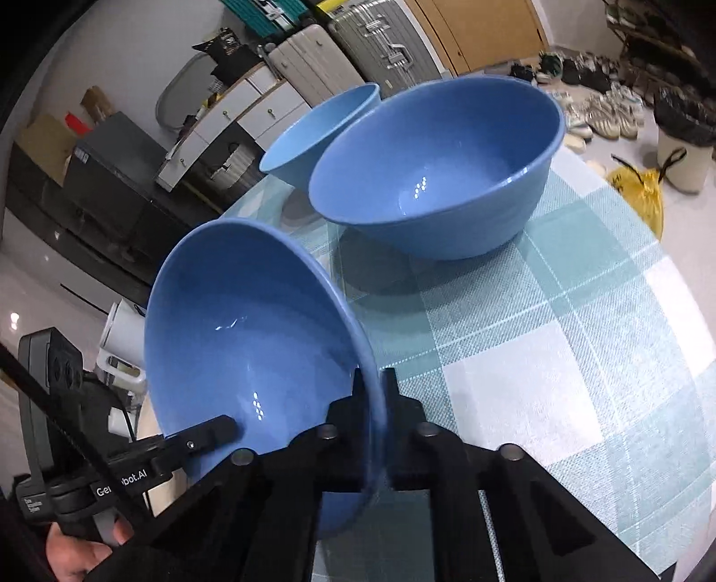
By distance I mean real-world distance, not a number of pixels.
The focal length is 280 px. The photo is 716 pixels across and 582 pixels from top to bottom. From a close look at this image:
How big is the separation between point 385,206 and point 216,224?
128mm

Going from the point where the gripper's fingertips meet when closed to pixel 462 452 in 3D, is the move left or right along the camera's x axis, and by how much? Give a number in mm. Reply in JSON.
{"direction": "right", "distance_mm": 25}

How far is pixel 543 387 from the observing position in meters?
0.12

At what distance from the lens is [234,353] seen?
0.18 m

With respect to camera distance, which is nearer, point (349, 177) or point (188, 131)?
point (349, 177)

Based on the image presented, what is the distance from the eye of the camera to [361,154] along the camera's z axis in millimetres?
193

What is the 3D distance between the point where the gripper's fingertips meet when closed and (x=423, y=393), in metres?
0.04

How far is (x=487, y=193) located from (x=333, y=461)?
0.346 feet

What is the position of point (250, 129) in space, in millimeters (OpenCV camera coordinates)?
(-630, -950, 1114)

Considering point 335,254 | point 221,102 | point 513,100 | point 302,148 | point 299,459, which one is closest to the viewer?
point 299,459

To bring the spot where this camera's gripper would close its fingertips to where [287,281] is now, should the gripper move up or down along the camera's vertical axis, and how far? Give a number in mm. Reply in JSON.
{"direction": "up", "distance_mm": 53}

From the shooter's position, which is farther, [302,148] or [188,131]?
[188,131]

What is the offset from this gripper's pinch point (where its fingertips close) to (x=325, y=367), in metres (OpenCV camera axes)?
(-0.029, -0.001, 0.037)

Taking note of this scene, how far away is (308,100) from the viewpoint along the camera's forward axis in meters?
1.04

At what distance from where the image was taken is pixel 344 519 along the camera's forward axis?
92mm

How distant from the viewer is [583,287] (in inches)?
5.12

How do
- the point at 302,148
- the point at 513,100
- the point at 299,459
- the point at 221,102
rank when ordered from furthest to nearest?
the point at 221,102 > the point at 302,148 > the point at 513,100 > the point at 299,459

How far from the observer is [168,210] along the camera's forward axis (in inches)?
52.29

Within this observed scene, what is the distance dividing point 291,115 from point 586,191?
1431 mm

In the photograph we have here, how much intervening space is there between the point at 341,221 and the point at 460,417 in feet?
0.40

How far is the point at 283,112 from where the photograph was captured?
42.60 inches

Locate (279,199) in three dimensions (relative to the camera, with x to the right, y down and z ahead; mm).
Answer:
(-151, -181, 410)

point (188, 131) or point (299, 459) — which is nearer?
point (299, 459)

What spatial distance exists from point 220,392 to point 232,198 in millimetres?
1675

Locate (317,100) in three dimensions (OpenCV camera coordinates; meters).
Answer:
(-0.263, -1.036, 1.055)

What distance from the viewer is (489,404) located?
0.443 feet

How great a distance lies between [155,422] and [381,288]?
36.4 centimetres
